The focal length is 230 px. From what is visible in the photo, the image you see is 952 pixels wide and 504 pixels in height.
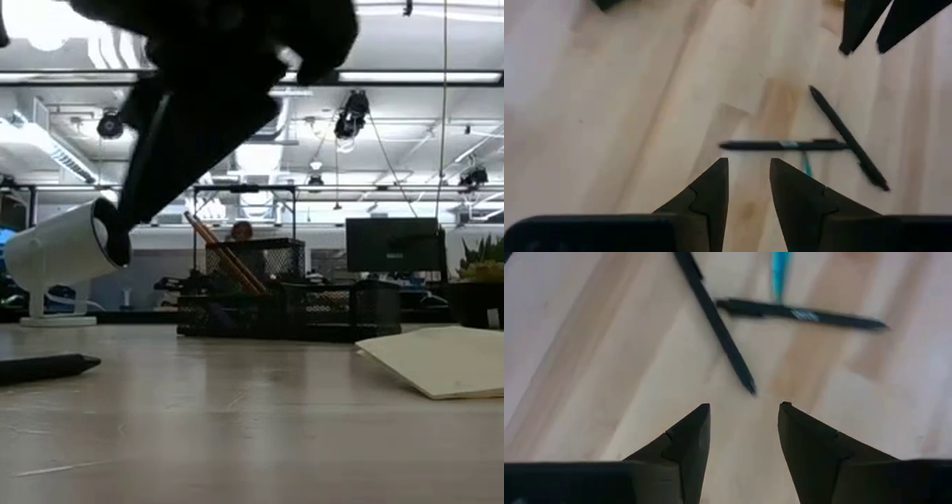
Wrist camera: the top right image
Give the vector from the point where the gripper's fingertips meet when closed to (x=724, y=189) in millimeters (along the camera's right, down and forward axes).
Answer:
(-12, 2, -31)

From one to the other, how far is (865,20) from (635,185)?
245mm

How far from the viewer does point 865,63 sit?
0.296m

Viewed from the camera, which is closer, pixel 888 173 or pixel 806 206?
pixel 806 206

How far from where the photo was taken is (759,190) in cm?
23.9

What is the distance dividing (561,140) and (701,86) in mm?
148

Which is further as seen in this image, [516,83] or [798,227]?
[516,83]

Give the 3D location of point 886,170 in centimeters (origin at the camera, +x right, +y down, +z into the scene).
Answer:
(18.8, 5.1, 27.0)

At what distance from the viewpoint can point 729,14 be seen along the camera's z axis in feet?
0.908

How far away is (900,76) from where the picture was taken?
302 millimetres

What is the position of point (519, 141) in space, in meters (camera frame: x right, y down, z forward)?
(-0.198, 0.012, 0.212)

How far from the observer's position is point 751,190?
9.38 inches

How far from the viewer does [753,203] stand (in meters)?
0.236

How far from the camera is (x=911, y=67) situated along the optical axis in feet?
1.011

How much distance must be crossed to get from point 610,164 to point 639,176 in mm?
31

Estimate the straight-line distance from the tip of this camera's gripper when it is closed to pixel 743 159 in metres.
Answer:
0.135

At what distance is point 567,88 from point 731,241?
226mm

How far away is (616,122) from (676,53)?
0.324 feet

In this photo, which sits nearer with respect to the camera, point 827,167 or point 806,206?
point 806,206

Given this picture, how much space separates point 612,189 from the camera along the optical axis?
0.216 metres

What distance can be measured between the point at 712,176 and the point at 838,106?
0.793ft

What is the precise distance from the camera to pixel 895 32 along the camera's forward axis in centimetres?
19.4

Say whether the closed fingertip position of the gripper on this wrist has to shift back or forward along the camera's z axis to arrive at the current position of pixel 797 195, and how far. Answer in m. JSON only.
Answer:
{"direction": "back", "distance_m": 0.036}

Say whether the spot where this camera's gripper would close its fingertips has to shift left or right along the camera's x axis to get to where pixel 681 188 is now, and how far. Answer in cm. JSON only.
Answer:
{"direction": "left", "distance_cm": 5.9}

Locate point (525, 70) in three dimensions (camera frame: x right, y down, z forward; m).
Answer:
(-0.206, -0.058, 0.225)
